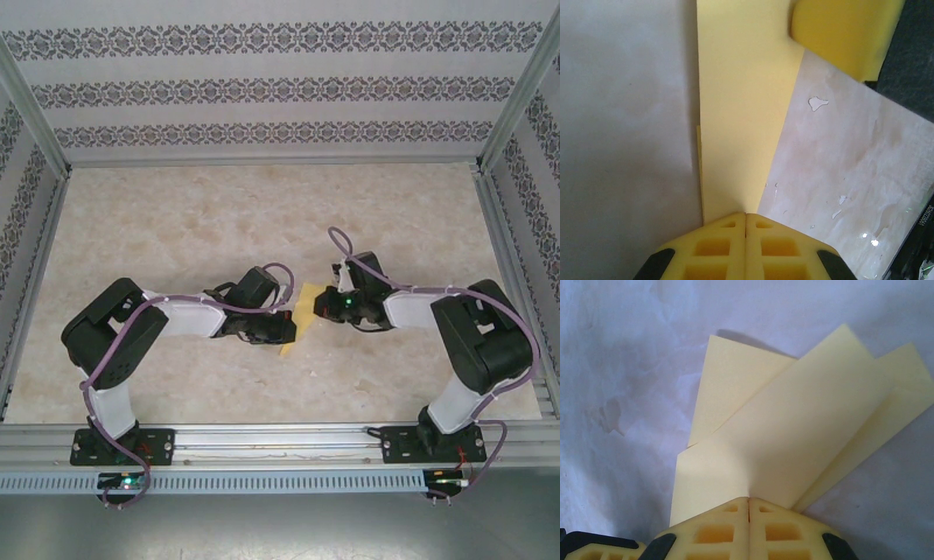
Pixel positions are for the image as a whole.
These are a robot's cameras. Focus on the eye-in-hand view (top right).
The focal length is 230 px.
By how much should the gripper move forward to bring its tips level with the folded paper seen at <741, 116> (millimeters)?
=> About 12 mm.
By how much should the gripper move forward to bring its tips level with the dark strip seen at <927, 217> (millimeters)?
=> About 157 mm.
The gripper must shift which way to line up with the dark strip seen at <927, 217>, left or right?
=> Right.
